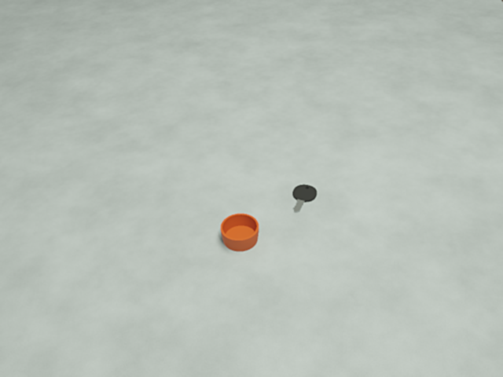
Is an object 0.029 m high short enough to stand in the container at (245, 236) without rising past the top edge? Nope
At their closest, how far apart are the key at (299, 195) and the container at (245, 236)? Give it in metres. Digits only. 0.050
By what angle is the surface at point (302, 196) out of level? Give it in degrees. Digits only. 2
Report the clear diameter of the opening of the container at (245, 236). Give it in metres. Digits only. 0.035
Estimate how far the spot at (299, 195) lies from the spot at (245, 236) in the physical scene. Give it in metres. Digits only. 0.086
